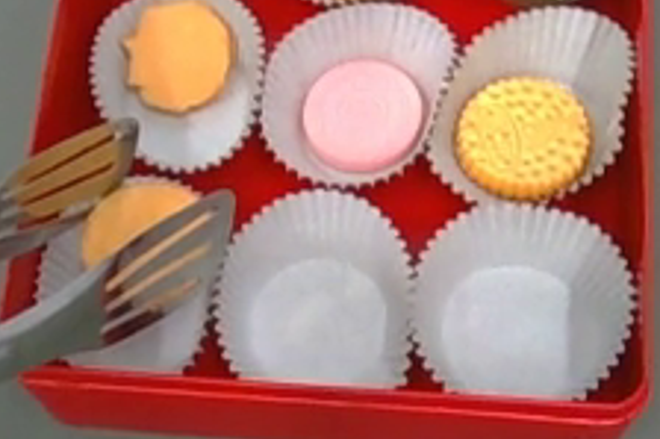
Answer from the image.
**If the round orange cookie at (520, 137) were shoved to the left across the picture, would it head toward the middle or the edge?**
The middle

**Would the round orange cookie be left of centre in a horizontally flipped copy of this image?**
Yes

